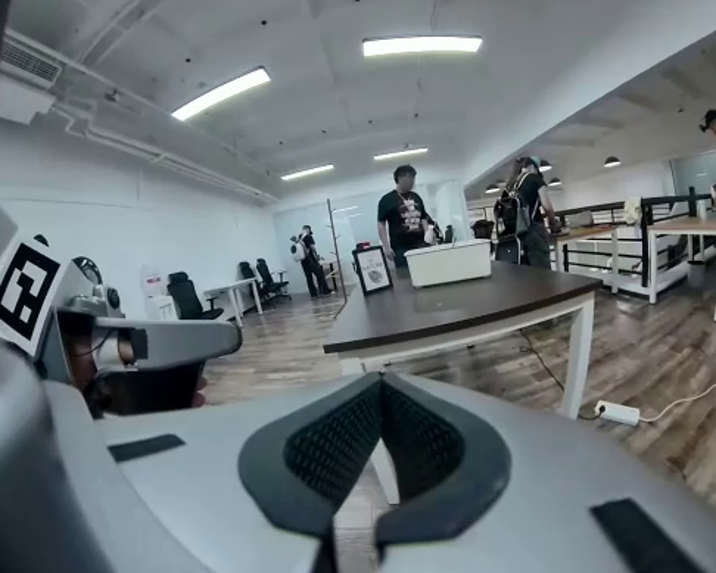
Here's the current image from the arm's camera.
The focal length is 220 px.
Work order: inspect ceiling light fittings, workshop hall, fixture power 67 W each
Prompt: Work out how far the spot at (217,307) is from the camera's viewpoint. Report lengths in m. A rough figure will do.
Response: The distance between the camera and the spot at (217,307) comes out to 3.8 m.

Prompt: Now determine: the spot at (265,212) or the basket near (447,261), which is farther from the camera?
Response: Measured from the camera, the farther of the spot at (265,212) and the basket near (447,261) is the spot at (265,212).

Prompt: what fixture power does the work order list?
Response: The work order lists 67 W per fixture.

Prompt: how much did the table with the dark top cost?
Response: Can't tell the table's price from a photo.

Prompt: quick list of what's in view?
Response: gripper, table, white bin, framed sign, people, office chairs, coat stand, power strip, ceiling lights

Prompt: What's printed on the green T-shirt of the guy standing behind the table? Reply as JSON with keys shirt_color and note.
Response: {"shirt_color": "black", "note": "The shirt is black, not green; it has a light graphic on the front, but the print isn't clear enough to read."}

